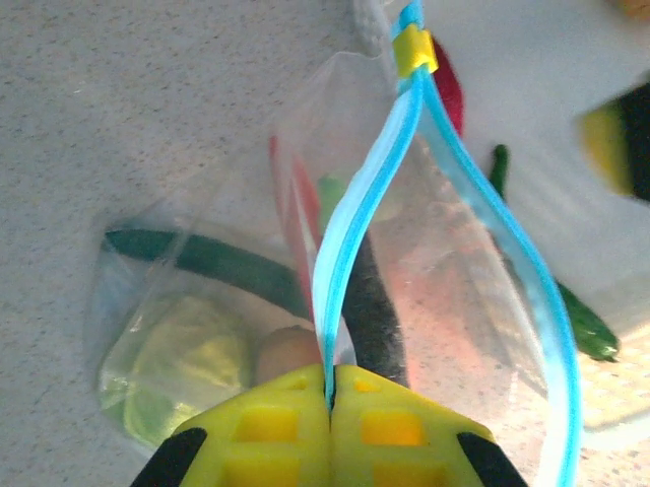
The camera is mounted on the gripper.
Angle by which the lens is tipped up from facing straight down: 5 deg
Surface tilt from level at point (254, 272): 0 deg
